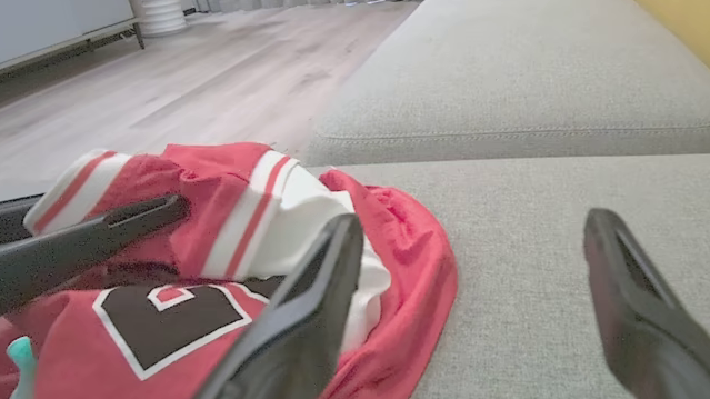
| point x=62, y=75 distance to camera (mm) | 2835 |
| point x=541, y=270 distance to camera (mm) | 294 |
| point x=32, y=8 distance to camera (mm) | 2498 |
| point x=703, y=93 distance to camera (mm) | 585 |
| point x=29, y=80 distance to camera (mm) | 2787 |
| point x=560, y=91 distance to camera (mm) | 631 |
